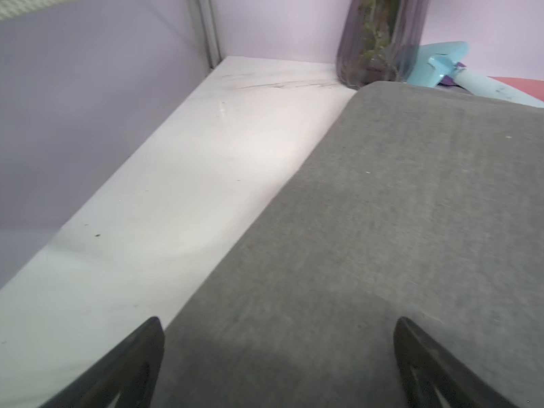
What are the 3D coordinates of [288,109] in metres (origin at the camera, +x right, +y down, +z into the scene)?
(0.022, -0.117, 0.301)

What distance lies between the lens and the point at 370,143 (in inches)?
7.15

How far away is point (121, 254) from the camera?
7.21 inches

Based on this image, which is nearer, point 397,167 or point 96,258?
point 397,167

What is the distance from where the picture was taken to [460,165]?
6.12 inches

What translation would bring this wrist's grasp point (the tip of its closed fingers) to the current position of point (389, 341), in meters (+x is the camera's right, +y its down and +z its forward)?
(0.047, 0.008, 0.004)

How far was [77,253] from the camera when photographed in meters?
0.189

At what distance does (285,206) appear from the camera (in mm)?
150

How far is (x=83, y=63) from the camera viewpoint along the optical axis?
0.734ft

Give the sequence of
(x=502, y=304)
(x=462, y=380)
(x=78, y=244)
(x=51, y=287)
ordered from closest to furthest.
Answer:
(x=462, y=380) → (x=502, y=304) → (x=51, y=287) → (x=78, y=244)

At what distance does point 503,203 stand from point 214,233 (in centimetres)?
19.6

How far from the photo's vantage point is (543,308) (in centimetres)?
9.8

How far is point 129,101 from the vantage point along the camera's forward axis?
0.867 ft

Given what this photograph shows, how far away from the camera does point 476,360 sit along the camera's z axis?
0.092 meters

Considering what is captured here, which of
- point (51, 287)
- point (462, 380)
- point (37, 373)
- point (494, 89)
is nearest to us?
point (462, 380)

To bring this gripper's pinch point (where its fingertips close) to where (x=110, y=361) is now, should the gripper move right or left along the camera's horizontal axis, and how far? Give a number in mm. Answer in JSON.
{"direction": "left", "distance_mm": 53}

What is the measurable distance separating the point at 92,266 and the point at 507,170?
1.002ft

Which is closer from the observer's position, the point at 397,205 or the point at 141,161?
the point at 397,205

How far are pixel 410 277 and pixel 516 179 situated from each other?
0.360ft

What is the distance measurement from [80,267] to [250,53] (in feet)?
1.340

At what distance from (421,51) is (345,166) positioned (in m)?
0.256

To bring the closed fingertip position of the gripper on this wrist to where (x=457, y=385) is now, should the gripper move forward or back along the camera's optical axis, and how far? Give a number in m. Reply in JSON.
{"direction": "back", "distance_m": 0.033}

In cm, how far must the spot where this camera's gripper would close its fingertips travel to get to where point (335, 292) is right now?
3.4

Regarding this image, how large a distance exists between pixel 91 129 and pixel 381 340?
288 millimetres

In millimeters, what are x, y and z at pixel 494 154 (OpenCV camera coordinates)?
(166, -34, 160)

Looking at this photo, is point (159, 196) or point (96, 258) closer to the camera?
point (96, 258)

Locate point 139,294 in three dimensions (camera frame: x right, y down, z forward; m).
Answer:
(-0.089, 0.057, 0.160)
